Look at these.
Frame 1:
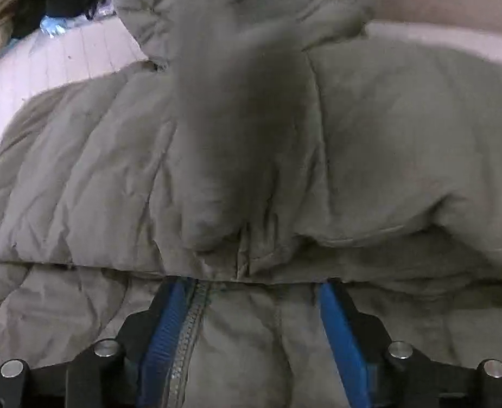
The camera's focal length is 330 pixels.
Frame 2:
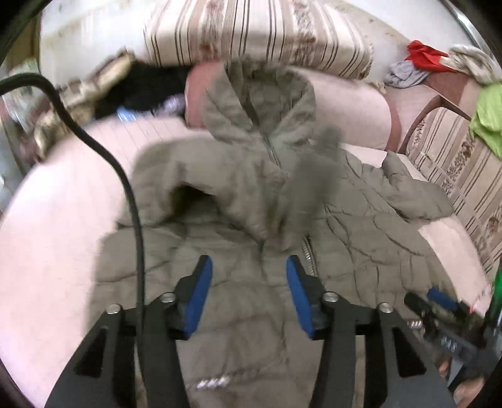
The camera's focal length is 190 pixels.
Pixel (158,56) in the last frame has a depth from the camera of 0.417 meters.
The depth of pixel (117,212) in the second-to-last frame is 0.182 meters.
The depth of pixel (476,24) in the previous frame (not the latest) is 0.304 meters.
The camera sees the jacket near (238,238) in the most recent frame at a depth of 0.214 meters.
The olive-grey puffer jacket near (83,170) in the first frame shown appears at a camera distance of 0.206 meters.
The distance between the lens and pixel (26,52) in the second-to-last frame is 0.478 meters.
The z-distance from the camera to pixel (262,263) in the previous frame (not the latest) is 0.150 meters.
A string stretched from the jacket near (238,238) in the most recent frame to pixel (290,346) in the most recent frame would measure 0.126 meters.
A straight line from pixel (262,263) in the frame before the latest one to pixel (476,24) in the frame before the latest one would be 0.403 meters long.
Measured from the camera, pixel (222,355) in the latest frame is 0.122 meters away.
